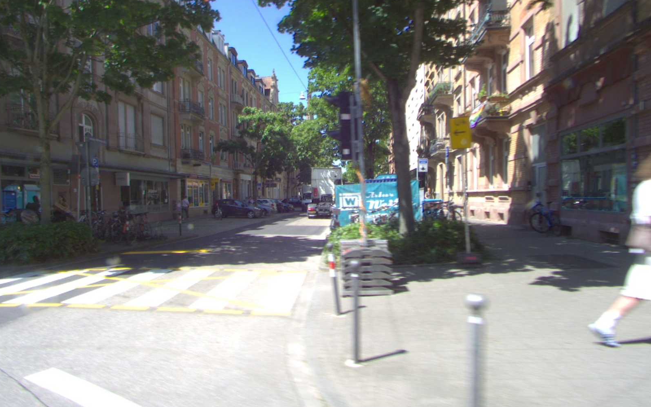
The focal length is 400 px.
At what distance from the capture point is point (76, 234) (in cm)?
1134

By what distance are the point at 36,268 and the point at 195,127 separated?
86.3 ft

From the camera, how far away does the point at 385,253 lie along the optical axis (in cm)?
903

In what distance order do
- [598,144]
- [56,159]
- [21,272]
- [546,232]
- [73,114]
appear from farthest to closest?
[73,114]
[56,159]
[546,232]
[598,144]
[21,272]

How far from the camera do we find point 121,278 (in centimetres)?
788

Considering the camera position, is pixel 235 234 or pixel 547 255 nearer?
pixel 547 255

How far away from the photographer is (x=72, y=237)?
11159mm

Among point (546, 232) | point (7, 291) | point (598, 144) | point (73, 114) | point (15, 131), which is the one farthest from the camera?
point (73, 114)

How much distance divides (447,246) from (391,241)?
127cm

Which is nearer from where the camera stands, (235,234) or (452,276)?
(452,276)

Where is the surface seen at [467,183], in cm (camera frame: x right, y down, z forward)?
(796, -106, 2267)

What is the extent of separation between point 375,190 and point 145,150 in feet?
55.1

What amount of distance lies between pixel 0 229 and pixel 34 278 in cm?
357

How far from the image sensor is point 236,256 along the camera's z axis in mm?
11058

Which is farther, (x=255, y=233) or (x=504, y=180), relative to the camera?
(x=255, y=233)

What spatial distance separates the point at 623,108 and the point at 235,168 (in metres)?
38.3

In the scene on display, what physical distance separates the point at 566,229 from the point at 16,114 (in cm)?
2130

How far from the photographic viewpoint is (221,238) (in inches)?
620

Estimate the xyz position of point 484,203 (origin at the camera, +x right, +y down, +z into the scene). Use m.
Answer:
(7.53, 0.02, 19.22)

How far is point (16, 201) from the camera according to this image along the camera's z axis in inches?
710

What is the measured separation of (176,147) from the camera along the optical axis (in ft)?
99.3

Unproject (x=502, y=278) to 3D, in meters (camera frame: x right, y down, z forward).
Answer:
(2.97, 1.22, 6.84)

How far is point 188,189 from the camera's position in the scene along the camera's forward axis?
3236 centimetres
